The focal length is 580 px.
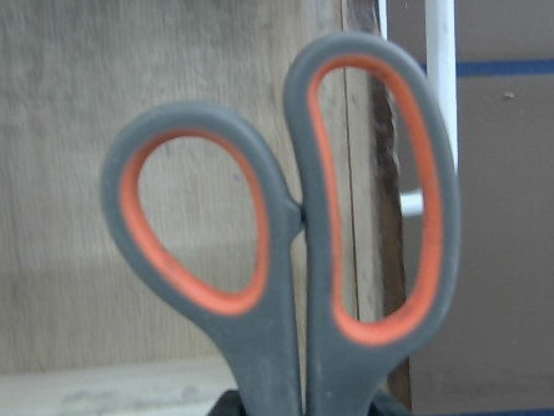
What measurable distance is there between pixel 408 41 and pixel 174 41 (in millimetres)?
188

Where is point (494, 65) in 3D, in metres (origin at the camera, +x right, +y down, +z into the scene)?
(0.145, -0.095, 0.391)

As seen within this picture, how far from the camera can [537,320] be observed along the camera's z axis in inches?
16.26

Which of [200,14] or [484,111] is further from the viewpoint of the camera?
[484,111]

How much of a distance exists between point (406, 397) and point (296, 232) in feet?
0.355

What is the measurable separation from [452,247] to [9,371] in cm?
21.8

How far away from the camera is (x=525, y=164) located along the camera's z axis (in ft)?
1.313

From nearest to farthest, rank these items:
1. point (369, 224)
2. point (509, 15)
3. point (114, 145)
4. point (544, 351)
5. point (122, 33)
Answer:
point (114, 145), point (369, 224), point (122, 33), point (509, 15), point (544, 351)

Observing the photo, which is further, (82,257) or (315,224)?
(82,257)

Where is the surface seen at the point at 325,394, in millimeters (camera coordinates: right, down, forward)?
(12, 47, 148)

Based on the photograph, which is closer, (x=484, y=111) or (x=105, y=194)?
(x=105, y=194)

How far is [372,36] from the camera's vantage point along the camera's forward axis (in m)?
0.135

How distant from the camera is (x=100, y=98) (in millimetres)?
256

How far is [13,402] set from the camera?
234mm

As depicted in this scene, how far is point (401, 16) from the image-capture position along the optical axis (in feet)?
1.260

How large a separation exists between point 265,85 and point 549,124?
23.2cm

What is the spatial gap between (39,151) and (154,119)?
14.1 cm

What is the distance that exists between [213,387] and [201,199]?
0.083m

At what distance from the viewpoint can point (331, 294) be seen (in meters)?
0.142

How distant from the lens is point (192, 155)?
26.3cm

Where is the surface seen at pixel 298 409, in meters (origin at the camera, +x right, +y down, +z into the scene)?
(0.006, 0.052, 0.150)

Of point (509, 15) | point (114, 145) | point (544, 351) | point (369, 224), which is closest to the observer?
point (114, 145)

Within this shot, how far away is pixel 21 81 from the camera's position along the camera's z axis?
252 mm
